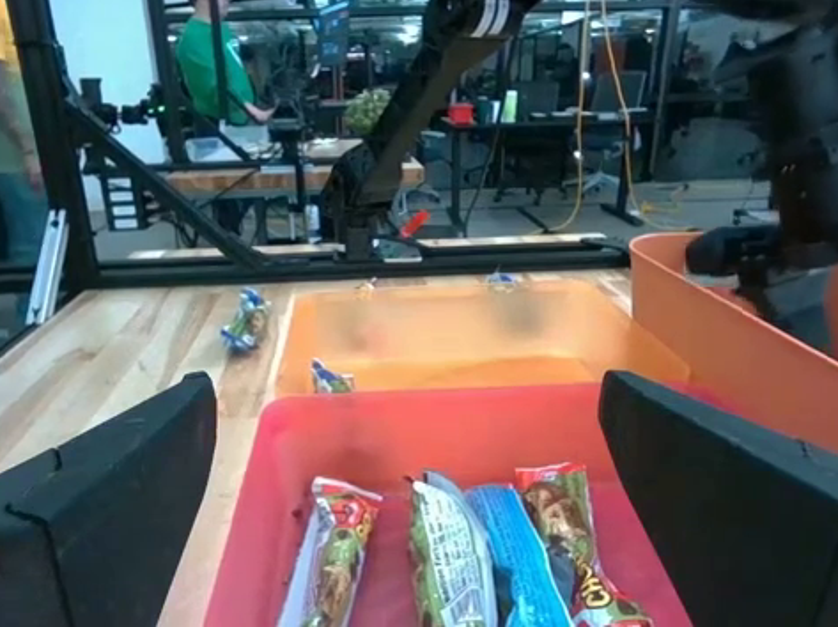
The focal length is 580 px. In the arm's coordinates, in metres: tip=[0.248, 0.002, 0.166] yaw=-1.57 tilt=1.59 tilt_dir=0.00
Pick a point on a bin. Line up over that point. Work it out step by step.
Bin: at (801, 390)
Where the gripper would land: below the picture
Offset right in the picture ~ 0.177 m
Offset up in the picture ~ 0.132 m
Picture right, in the arm's axes = (cos(yaw), sin(yaw)) = (cos(-1.57), sin(-1.57)) = (0.001, -1.000)
Picture up, in the arm's axes = (-sin(yaw), cos(yaw)) = (1.000, 0.001)
Move = offset right * picture right + offset up * picture up = 0.177 * (0.001, -1.000) + 0.132 * (1.000, 0.001) = (0.132, -0.177) m
Goal = tip + move = (0.248, 0.002) + (0.132, -0.177) = (0.380, -0.175) m
Length of the move = sqrt(0.132**2 + (-0.177)**2) = 0.221 m
Lined up to begin with (within 0.02 m)? 0.221 >= 0.02, so no
